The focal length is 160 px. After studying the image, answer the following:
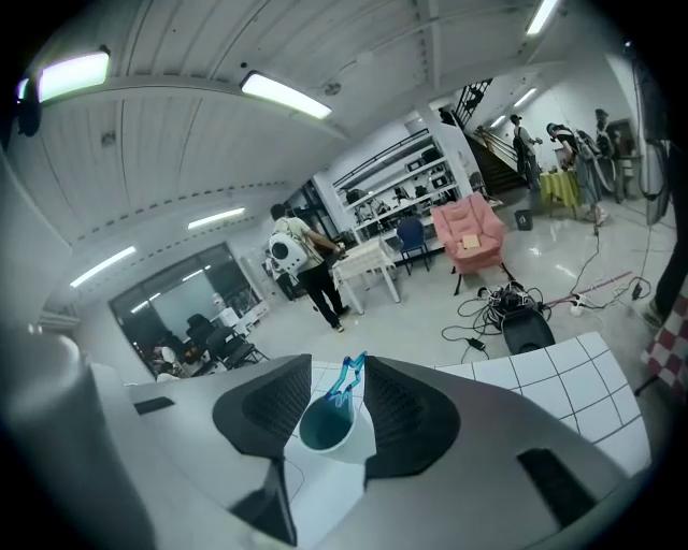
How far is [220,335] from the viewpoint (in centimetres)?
189.6

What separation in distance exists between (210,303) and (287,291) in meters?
2.186

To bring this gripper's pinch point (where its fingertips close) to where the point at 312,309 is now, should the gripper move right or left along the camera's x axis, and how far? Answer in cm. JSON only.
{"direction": "left", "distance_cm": 57.8}

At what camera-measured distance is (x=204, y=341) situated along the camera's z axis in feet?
6.251

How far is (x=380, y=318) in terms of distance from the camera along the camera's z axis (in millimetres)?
1855

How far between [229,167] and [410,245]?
10.332 ft

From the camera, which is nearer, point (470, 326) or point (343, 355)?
point (470, 326)

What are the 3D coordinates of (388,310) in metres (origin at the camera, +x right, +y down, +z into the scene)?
(0.573, 0.398, 1.911)

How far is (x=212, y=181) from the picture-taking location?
79.76 inches

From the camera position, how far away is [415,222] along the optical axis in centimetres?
230.9

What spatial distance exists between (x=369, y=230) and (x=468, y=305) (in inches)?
96.39

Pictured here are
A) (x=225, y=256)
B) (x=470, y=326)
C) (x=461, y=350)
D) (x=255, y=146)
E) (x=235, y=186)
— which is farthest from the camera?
(x=225, y=256)

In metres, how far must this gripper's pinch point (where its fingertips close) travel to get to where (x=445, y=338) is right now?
1.401

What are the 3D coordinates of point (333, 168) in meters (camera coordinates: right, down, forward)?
(-0.397, -5.805, 7.611)

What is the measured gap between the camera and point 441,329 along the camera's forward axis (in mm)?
1246

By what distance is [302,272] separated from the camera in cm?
183.6

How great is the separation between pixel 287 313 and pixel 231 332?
1771 mm

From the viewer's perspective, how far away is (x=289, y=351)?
2154 mm

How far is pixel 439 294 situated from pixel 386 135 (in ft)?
27.682

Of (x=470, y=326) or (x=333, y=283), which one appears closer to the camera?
(x=470, y=326)

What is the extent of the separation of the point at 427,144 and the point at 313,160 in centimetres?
242.2

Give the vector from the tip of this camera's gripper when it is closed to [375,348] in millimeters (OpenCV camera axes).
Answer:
(335, 620, 1363)

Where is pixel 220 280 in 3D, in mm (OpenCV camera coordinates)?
(-3422, 74, 4022)

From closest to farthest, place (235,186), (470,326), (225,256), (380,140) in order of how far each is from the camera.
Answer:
(470,326)
(235,186)
(225,256)
(380,140)

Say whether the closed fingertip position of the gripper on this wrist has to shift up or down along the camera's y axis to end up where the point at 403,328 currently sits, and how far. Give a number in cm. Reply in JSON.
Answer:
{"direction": "down", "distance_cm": 44.2}

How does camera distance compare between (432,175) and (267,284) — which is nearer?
(432,175)

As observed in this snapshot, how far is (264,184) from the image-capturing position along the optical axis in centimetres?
317.4
